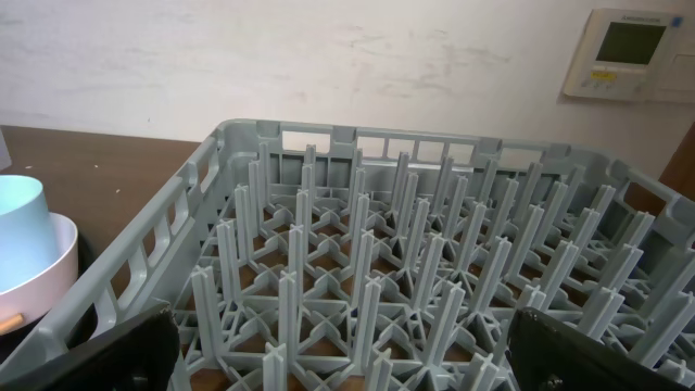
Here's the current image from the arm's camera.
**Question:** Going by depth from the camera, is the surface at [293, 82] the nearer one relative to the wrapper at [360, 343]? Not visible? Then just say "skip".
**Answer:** skip

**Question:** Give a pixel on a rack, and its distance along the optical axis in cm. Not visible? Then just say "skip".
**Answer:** [358, 250], 27.2 centimeters

